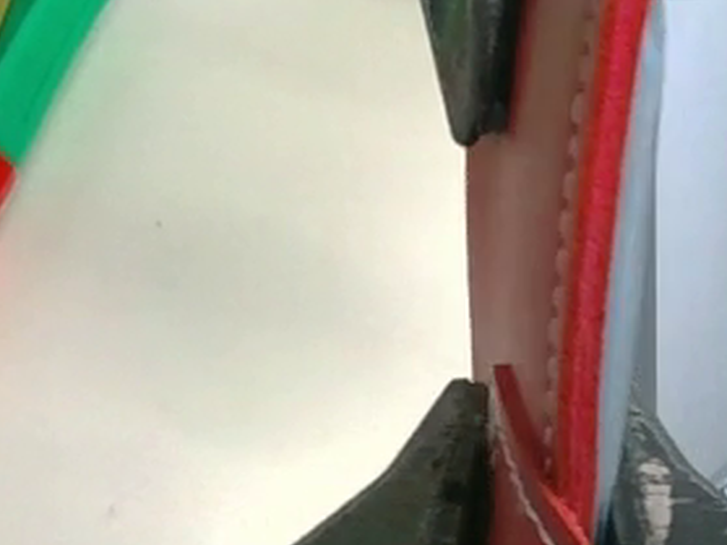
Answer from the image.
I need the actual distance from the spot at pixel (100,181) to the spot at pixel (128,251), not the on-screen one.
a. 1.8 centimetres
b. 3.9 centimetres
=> b.
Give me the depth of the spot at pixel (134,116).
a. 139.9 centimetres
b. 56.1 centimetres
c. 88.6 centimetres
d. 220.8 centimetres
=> b.
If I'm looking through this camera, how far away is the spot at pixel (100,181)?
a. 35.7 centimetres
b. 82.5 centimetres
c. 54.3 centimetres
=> c.
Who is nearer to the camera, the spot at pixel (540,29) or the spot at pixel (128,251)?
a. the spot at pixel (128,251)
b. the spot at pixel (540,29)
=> b.
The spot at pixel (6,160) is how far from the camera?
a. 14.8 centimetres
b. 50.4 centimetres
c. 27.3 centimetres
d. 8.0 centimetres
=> b.
